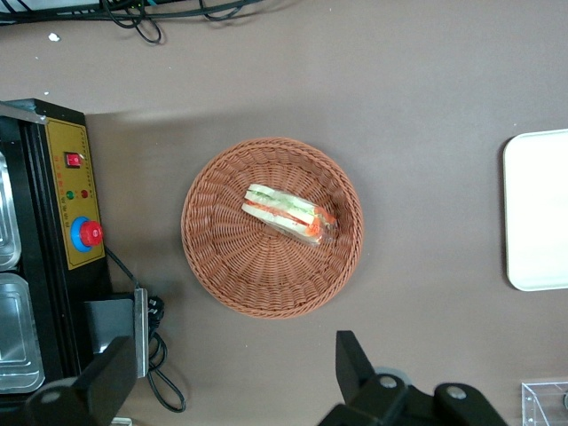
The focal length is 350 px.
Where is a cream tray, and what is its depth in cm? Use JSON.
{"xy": [538, 214], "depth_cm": 57.5}
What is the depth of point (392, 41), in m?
0.563
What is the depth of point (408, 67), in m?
0.566
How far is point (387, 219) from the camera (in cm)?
59.5
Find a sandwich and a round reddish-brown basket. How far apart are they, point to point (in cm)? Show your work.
Sandwich: at (289, 214), depth ~ 48.8 cm
Round reddish-brown basket: at (265, 302), depth ~ 58.7 cm
Offset across the image ~ 15.4 cm
Depth offset = 58.7 - 48.8 = 9.9 cm
Straight-line distance = sqrt(offset across the image**2 + depth offset**2) = sqrt(15.4**2 + 9.9**2) = 18.3 cm
